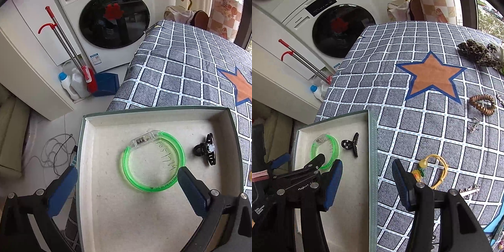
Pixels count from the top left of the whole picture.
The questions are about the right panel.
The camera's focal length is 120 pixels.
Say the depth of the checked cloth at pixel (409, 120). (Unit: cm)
approximately 20.1 cm

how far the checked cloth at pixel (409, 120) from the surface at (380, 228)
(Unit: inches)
approximately 7.8 in

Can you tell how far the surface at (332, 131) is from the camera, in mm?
approximately 251 mm

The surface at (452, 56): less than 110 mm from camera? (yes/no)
no

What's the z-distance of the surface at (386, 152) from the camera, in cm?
approximately 19.8 cm

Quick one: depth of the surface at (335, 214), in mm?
approximately 181 mm

